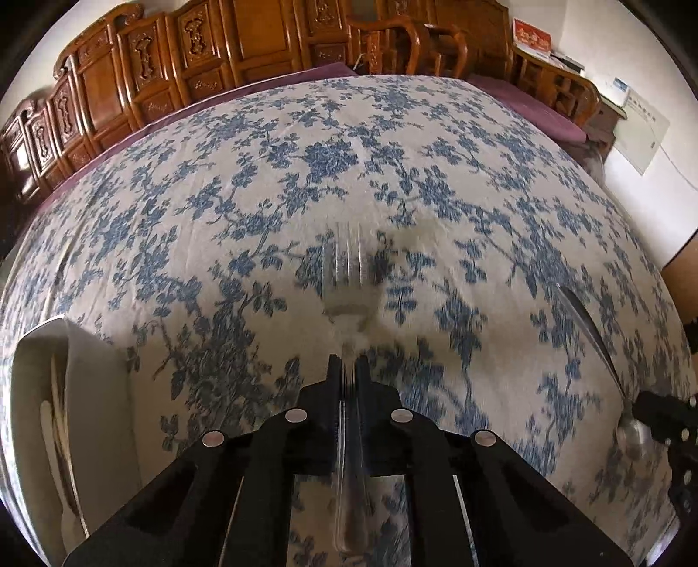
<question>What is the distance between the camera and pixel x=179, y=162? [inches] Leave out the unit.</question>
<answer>9.4</answer>
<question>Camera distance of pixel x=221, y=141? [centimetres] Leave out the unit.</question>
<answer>25.2</answer>
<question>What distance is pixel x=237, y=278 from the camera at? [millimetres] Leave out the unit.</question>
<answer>156</answer>
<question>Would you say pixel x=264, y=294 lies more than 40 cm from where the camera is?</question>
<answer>no</answer>
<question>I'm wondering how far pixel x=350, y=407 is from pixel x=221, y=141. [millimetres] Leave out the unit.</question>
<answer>309</answer>
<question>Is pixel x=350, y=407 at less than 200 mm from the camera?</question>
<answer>yes</answer>
